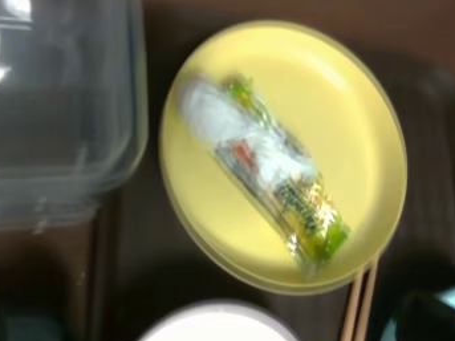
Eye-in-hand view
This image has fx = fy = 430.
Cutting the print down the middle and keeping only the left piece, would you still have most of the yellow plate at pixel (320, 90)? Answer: no
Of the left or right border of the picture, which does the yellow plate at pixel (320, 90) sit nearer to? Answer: right
